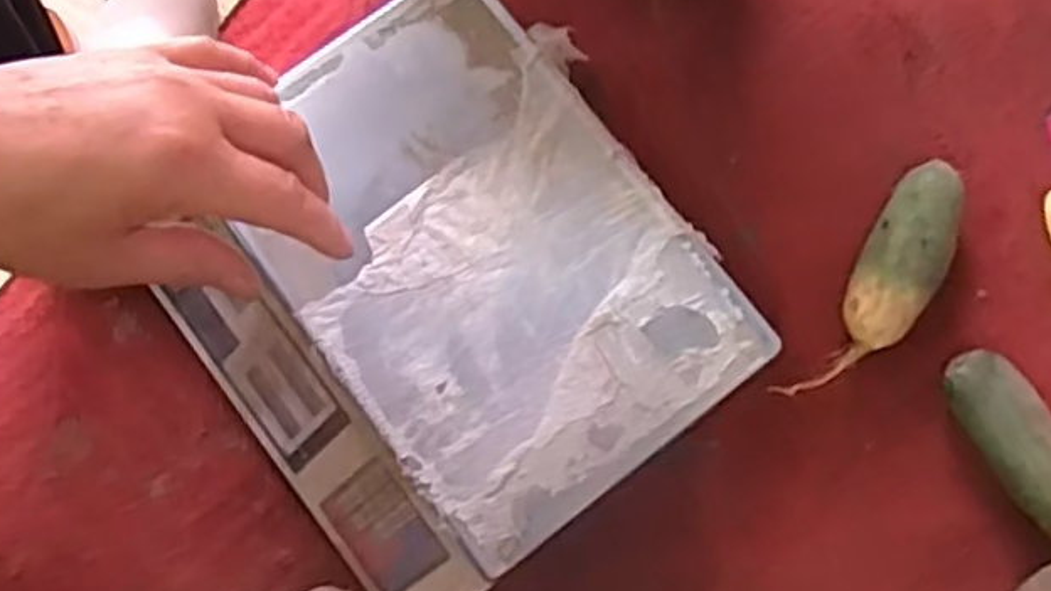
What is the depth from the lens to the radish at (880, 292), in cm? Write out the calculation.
Edges: (938, 159), (793, 394)
True span across the view ≈ 19.2 cm
Span in pixels = √((938 − 793)² + (394 − 159)²) = 276 px
Focal length ≈ 1050 px
Distance = focal length × true span / span in pixels = 1050 × 19.2 / 276 = 73.0 cm
